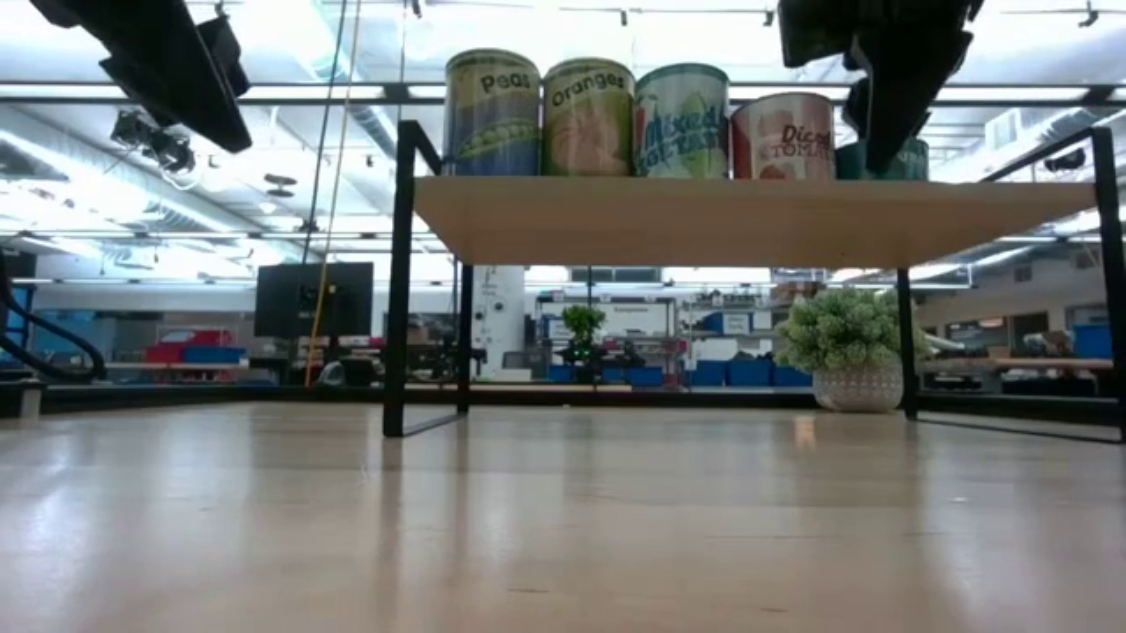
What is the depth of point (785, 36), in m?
0.389
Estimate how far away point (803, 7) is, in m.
0.371
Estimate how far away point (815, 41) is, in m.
0.400
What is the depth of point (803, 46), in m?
0.406
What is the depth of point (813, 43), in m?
0.402
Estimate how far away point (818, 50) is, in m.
0.412
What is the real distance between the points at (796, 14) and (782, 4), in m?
0.013
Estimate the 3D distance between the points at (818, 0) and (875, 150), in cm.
10.6
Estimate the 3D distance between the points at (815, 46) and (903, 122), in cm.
10.8
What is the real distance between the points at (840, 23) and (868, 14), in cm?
1.9
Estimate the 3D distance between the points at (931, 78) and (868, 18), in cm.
6.8
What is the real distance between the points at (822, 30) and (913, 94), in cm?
9.1
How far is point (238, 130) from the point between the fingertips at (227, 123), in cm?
1.5
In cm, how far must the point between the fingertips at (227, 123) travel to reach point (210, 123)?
2.0
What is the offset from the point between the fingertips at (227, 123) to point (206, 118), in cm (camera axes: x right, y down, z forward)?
-1.7, -0.7, 1.3
